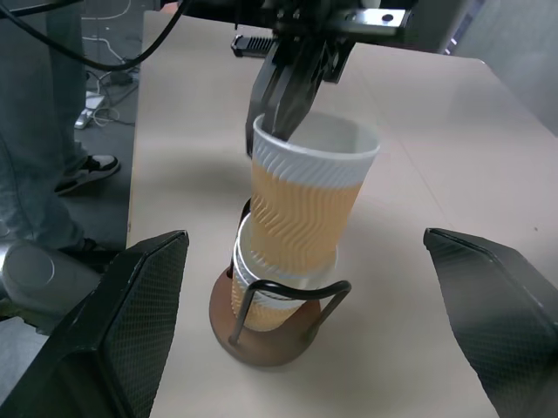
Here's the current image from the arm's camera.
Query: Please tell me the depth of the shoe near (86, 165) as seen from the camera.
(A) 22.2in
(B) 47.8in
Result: (B)
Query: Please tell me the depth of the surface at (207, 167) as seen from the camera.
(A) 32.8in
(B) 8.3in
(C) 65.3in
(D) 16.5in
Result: (D)
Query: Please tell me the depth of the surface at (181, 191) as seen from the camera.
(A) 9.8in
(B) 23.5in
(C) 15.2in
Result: (C)
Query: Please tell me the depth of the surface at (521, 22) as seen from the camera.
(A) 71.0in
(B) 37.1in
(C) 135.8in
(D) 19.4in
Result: (B)
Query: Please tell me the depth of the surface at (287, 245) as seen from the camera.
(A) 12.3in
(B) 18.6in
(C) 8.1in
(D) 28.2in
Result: (C)
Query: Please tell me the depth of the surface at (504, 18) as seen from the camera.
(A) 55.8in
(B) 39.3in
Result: (B)
